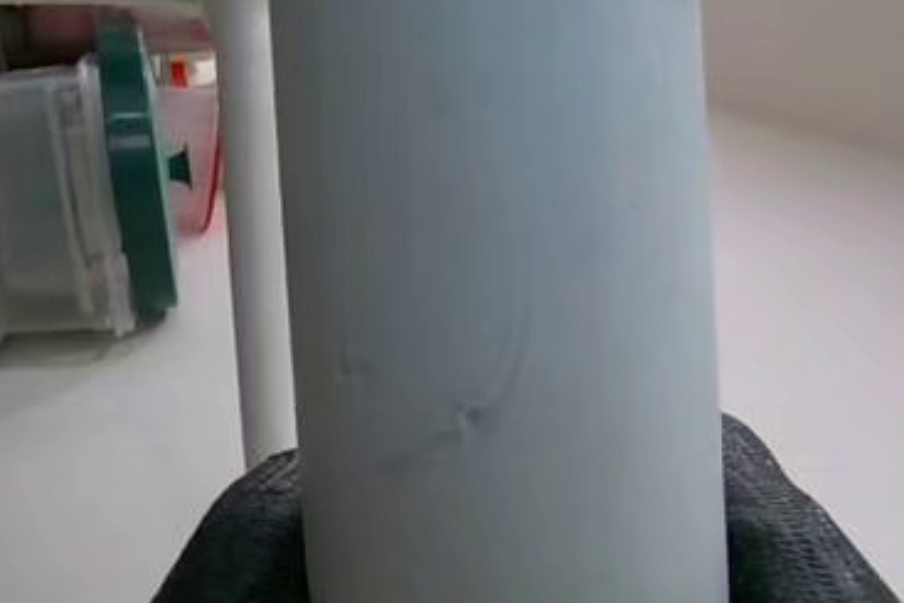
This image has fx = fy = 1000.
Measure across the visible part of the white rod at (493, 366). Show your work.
Physical size ≈ 2.7 cm
Opposite edges: (297, 377), (712, 354)
Size in the image = √((712 - 297)² + (377 - 354)²) = 416 px
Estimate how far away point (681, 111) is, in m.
0.06
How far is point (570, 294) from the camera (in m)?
0.06
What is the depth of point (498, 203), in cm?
5.8
